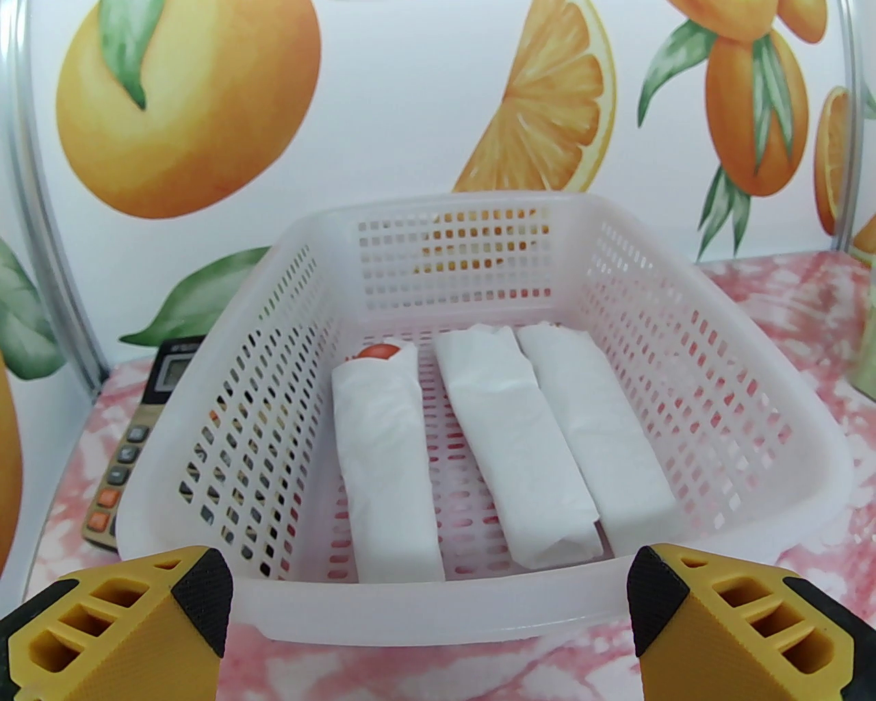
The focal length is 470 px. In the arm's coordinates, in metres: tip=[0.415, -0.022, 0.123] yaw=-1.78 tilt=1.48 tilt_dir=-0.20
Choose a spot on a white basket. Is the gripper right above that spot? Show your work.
White basket: at (238, 473)
Spot straight below the gripper: (419, 628)
Error right in the picture ~ -0.090 m
Error up in the picture ~ 0.094 m
Picture right, in the arm's axes = (cos(yaw), sin(yaw)) = (cos(-1.78), sin(-1.78)) = (-0.208, -0.978)
Picture up, in the arm's axes = (-sin(yaw), cos(yaw)) = (0.978, -0.208)
Move = error right * picture right + error up * picture up = -0.090 * (-0.208, -0.978) + 0.094 * (0.978, -0.208) = (0.111, 0.068) m
Target = tip + move = (0.415, -0.022) + (0.111, 0.068) = (0.526, 0.046) m
Distance to move = sqrt(0.111**2 + 0.068**2) = 0.130 m
Lined up (within 0.02 m)? 0.130 >= 0.02, so no
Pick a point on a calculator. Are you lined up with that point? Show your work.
Calculator: at (174, 356)
Spot straight below the gripper: (419, 628)
Error right in the picture ~ -0.192 m
Error up in the picture ~ 0.229 m
Picture right, in the arm's axes = (cos(yaw), sin(yaw)) = (cos(-1.78), sin(-1.78)) = (-0.208, -0.978)
Picture up, in the arm's axes = (-sin(yaw), cos(yaw)) = (0.978, -0.208)
Move = error right * picture right + error up * picture up = -0.192 * (-0.208, -0.978) + 0.229 * (0.978, -0.208) = (0.264, 0.140) m
Target = tip + move = (0.415, -0.022) + (0.264, 0.140) = (0.679, 0.118) m
Distance to move = sqrt(0.264**2 + 0.140**2) = 0.299 m
Lined up (within 0.02 m)? 0.299 >= 0.02, so no
